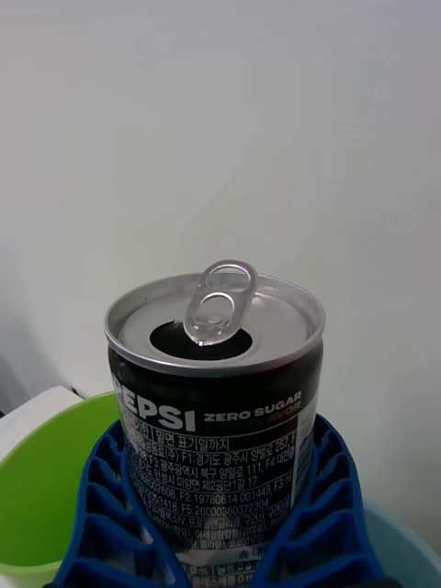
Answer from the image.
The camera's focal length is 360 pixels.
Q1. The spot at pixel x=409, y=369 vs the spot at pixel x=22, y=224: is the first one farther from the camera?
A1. nope

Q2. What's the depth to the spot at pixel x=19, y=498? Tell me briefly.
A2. 29.4 centimeters.

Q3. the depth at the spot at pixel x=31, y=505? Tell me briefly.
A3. Around 30.0 centimeters.

